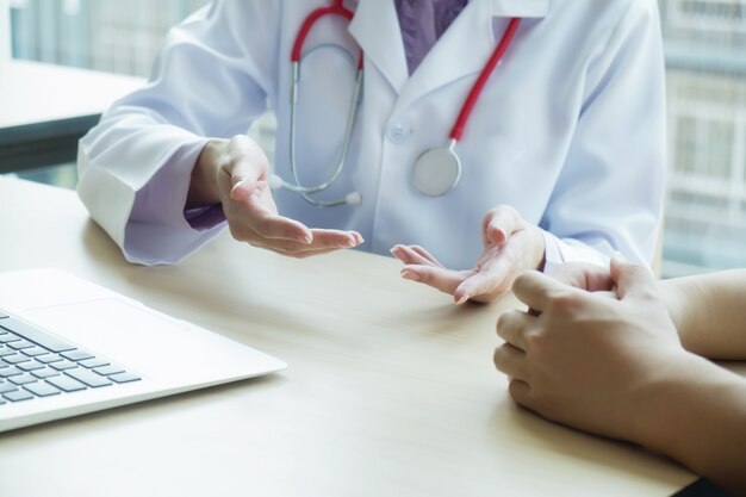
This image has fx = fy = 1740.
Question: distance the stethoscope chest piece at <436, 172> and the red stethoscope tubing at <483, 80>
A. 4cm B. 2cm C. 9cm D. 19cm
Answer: C

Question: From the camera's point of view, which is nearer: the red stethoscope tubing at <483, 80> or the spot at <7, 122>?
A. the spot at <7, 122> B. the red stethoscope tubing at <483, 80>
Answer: B

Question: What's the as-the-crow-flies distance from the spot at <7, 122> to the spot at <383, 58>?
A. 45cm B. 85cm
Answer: A

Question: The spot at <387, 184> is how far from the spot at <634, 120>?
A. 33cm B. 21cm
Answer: B

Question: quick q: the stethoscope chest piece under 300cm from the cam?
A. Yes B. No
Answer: A

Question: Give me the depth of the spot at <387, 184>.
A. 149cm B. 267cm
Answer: A

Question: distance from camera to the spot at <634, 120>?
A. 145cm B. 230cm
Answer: A

